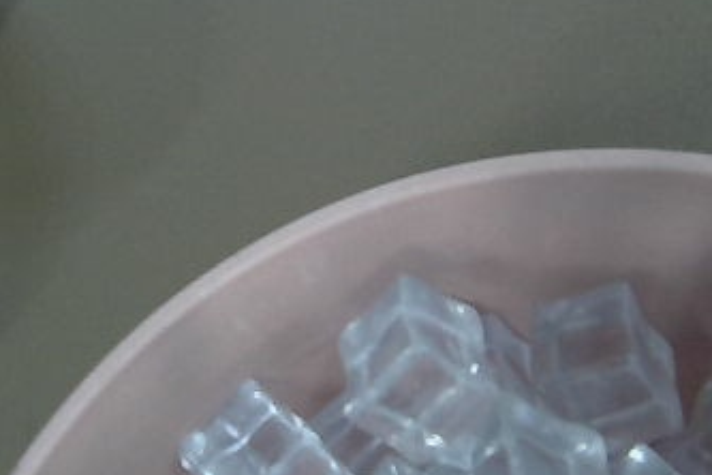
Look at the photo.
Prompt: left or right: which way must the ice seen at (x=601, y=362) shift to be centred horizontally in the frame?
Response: Left.

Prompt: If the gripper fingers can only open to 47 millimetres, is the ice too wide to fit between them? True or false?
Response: False.

